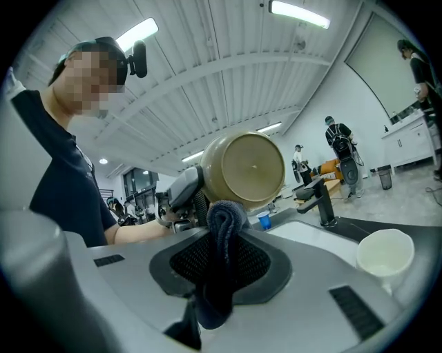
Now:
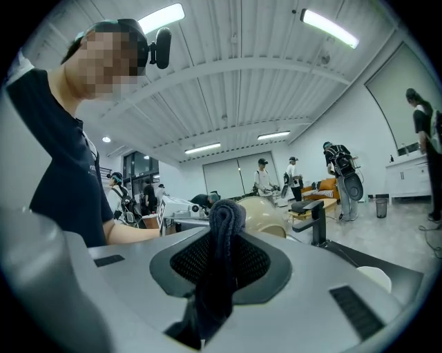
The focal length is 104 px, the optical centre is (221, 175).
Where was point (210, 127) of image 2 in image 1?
[202, 132]
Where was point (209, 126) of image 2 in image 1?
[201, 131]
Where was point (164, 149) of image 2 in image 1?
[162, 161]
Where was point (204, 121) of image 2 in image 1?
[196, 127]
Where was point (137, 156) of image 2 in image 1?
[136, 172]
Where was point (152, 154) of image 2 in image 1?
[150, 168]
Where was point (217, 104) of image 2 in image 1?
[205, 108]
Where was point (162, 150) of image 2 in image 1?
[160, 162]
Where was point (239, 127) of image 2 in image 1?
[231, 126]
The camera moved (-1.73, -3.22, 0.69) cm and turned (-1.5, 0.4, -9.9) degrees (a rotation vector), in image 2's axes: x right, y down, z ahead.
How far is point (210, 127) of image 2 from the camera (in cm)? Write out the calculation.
In image 1: (202, 132)
Lens distortion: small
Without the rotation = (202, 132) rotated by (1.5, -0.4, 9.9) degrees = (209, 126)
Shift in x = 209 - 210 = -1 px, too small to triangulate
Depth by eye: about 285.2 cm
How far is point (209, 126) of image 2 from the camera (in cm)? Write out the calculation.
In image 1: (201, 131)
Lens distortion: small
Without the rotation = (201, 131) rotated by (1.5, -0.4, 9.9) degrees = (208, 125)
Shift in x = 208 - 209 = -1 px, too small to triangulate
Depth by eye: about 281.4 cm
